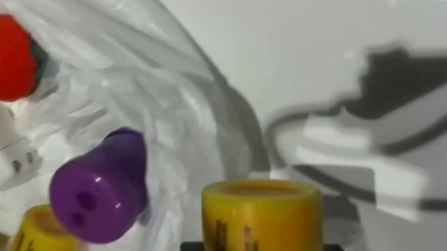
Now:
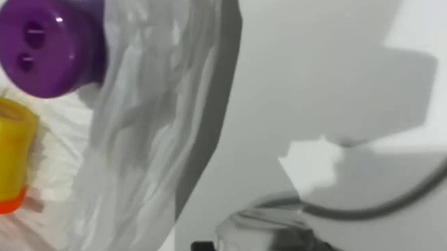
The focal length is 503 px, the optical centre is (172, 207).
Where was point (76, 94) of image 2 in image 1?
hidden
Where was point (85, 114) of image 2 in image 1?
hidden
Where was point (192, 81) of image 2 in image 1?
hidden
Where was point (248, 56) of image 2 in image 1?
hidden
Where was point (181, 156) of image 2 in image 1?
out of view
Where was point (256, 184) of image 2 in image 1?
out of view
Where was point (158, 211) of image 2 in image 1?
out of view
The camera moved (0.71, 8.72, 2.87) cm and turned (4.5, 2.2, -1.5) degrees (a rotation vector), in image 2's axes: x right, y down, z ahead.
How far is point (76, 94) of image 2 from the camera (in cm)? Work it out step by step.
Same point in image 1: hidden, so can't triangulate
Depth ≈ 28.3 cm
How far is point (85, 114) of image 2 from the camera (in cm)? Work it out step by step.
Same point in image 1: hidden, so can't triangulate
Depth ≈ 28.5 cm
